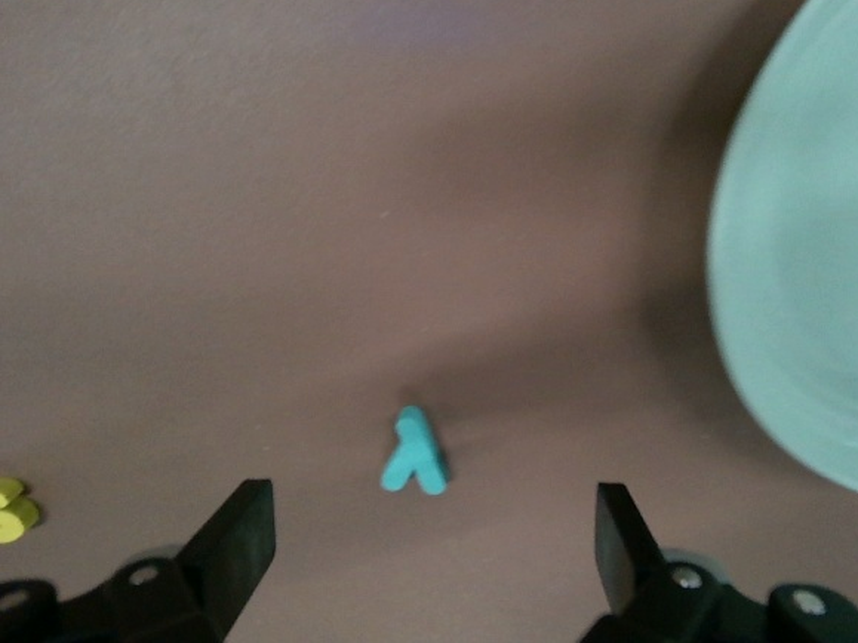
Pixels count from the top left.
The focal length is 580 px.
tcp to the pale green plate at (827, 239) along the approach axis, how far
2.3cm

Find the left/right offset of the pale green plate relative to the tips of the gripper.
right by 12.1cm

How much up or down, in end-effector terms, separates the jaws' aim from the pale green plate?
up by 7.3cm

